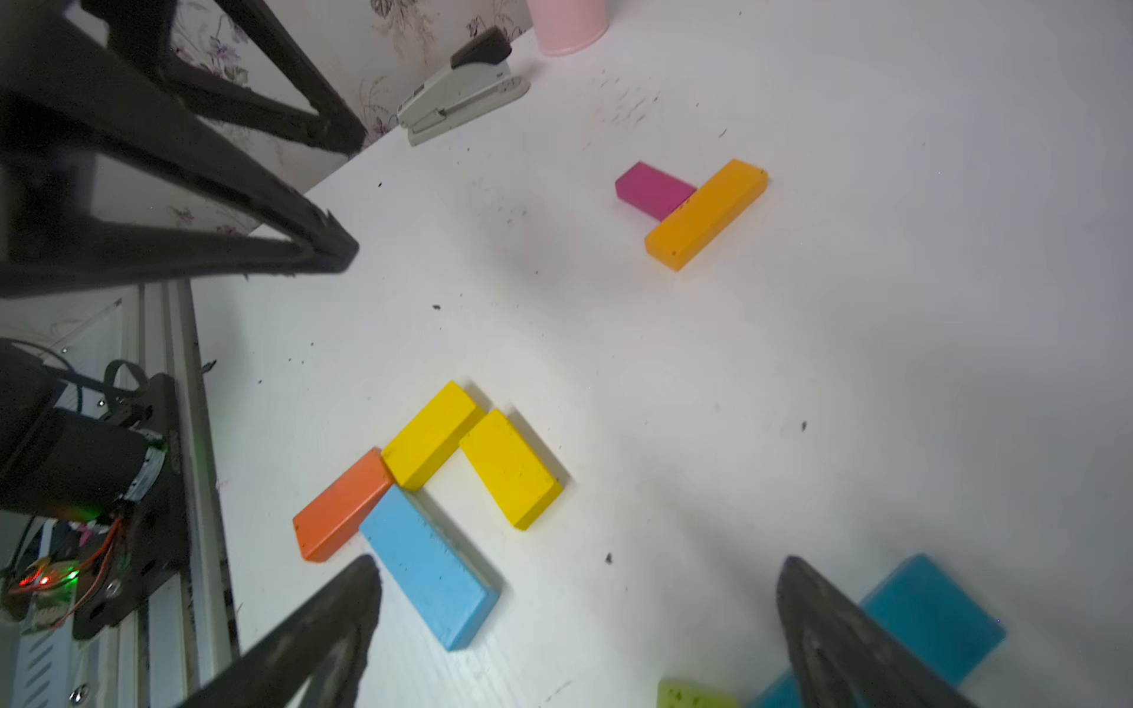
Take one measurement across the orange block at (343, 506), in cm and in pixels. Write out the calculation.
True size ~ 3.1 cm
Opposite edges: (327, 488), (359, 525)
Apparent size = sqrt((359 - 327)**2 + (525 - 488)**2) = 49 px
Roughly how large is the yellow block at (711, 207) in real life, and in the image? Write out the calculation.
True size ~ 9.4 cm
Opposite edges: (656, 258), (755, 167)
Apparent size = sqrt((755 - 656)**2 + (258 - 167)**2) = 134 px
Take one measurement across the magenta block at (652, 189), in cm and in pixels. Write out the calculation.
True size ~ 3.3 cm
Opposite edges: (641, 210), (663, 172)
Apparent size = sqrt((663 - 641)**2 + (210 - 172)**2) = 44 px
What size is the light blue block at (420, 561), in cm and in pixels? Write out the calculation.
True size ~ 8.7 cm
Opposite edges: (373, 509), (479, 628)
Apparent size = sqrt((479 - 373)**2 + (628 - 509)**2) = 159 px
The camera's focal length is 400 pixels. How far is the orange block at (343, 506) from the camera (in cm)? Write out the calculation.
Depth = focal length * true size / apparent size = 400 * 3.1 / 49 = 25.3 cm
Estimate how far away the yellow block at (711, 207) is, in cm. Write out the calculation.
Depth = focal length * true size / apparent size = 400 * 9.4 / 134 = 28.1 cm
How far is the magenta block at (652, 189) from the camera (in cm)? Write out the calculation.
Depth = focal length * true size / apparent size = 400 * 3.3 / 44 = 30.0 cm
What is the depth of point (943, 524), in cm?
16.5
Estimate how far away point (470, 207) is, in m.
0.373
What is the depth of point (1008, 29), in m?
0.296
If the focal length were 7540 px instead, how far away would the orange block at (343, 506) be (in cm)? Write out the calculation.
Depth = focal length * true size / apparent size = 7540 * 3.1 / 49 = 477.0 cm
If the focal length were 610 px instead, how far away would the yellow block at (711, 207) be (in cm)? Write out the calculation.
Depth = focal length * true size / apparent size = 610 * 9.4 / 134 = 42.8 cm
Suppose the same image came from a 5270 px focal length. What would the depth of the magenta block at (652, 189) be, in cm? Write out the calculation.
Depth = focal length * true size / apparent size = 5270 * 3.3 / 44 = 395.2 cm
